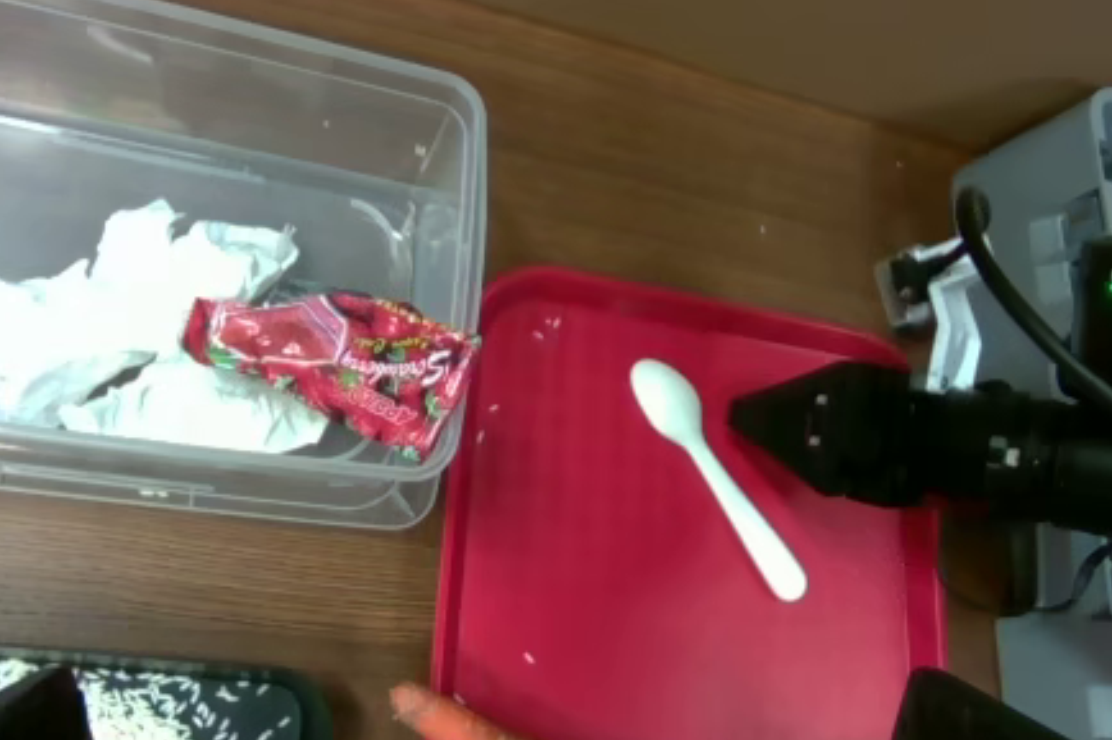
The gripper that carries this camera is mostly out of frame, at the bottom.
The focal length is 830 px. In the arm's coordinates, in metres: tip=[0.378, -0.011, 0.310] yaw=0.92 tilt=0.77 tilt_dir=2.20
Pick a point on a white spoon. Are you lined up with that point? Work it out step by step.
White spoon: pixel (664, 393)
Spot straight below the gripper: (315, 661)
Error right in the picture ≈ 0.185 m
Error up in the picture ≈ 0.148 m
Picture right, in the arm's axes = (cos(yaw), sin(yaw)) = (cos(0.92), sin(0.92)) = (0.606, 0.796)
Picture up, in the arm's axes = (-sin(yaw), cos(yaw)) = (-0.796, 0.606)
Move = error right × picture right + error up × picture up = 0.185 × (0.606, 0.796) + 0.148 × (-0.796, 0.606) = (-0.006, 0.237) m
New position = tip + move = (0.378, -0.011) + (-0.006, 0.237) = (0.372, 0.226) m
Length of the move = √((-0.006)² + 0.237²) = 0.237 m
Lined up (within 0.02 m)? 0.237 ≥ 0.02, so no
